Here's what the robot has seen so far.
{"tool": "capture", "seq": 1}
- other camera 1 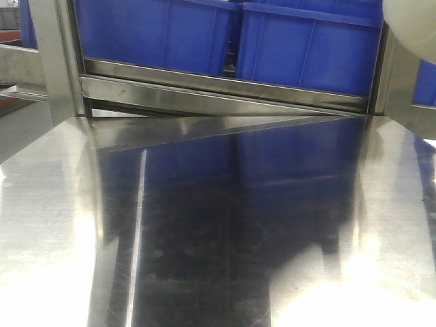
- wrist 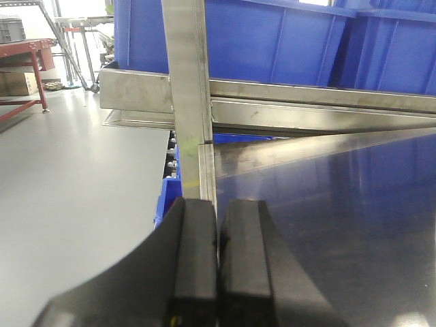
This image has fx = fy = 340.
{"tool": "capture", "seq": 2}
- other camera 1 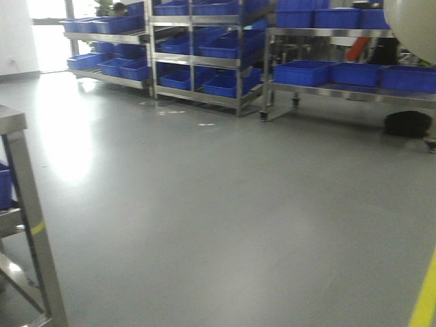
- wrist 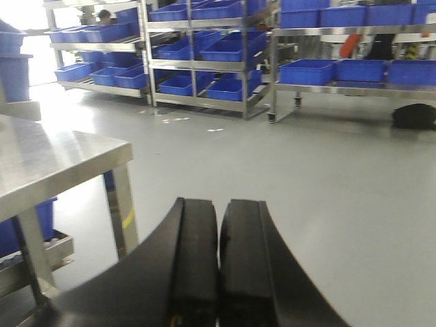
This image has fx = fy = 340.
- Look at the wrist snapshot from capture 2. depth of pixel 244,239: 4 in
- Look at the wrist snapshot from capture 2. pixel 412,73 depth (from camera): 112 in
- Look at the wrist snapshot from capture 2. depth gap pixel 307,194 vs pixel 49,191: 56 in
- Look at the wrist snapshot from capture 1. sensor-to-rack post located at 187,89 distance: 22 in
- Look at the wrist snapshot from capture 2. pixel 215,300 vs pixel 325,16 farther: pixel 325,16
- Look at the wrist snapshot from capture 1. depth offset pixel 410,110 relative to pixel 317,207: 11 in
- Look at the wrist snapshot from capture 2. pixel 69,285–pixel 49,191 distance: 42 in
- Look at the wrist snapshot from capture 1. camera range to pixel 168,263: 3 in
